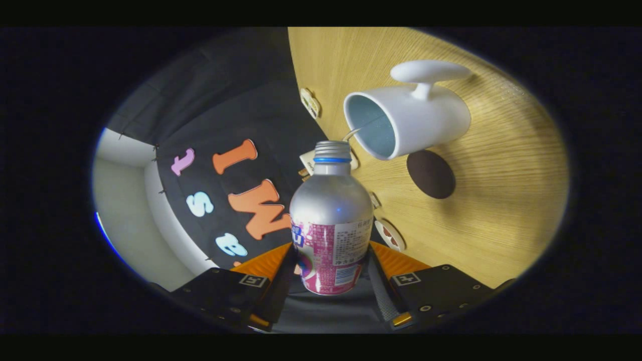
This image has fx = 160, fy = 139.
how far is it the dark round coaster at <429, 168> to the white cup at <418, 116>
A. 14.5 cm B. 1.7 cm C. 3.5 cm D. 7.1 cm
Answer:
A.
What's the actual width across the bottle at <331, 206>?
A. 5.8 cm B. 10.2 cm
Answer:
A.
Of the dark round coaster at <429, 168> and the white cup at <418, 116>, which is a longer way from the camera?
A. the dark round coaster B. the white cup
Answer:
A.
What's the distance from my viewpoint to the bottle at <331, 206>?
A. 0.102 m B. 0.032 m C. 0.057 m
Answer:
A.
